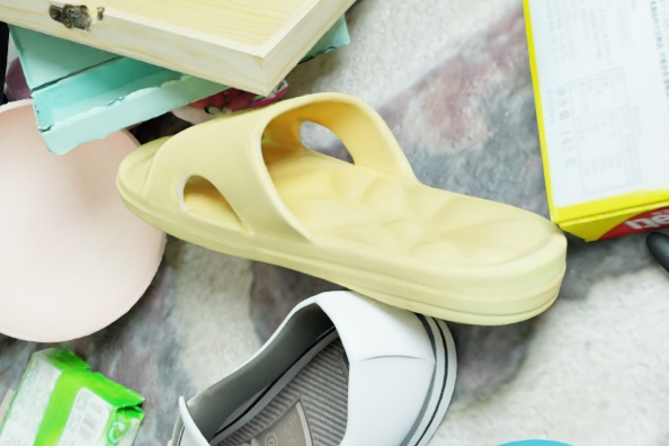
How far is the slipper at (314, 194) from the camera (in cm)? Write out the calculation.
Edge pixels: (135, 149), (563, 282)
True size parallel to the image plane: about 23.1 cm
Size in the image = sqrt((563 - 135)^2 + (282 - 149)^2) = 448 px
Focal length: about 1030 px
Depth = focal length * true size / size in the image = 1030 * 23.1 / 448 = 53.1 cm
